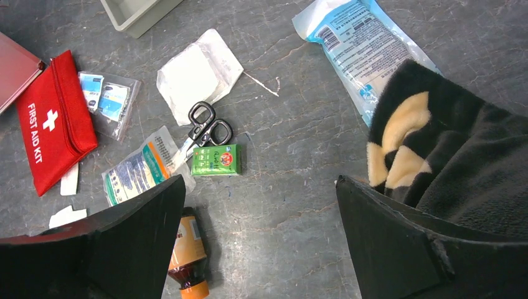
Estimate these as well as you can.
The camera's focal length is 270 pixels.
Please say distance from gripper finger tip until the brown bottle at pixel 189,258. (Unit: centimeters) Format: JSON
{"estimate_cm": 18.2}
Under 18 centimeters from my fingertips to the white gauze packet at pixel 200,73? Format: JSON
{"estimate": false}
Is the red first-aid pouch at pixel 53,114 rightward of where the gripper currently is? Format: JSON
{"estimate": false}
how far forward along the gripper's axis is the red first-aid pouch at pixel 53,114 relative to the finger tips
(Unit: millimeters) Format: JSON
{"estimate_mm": 216}
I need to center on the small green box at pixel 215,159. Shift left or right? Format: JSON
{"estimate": "left"}
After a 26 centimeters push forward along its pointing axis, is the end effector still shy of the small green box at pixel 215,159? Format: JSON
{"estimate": false}
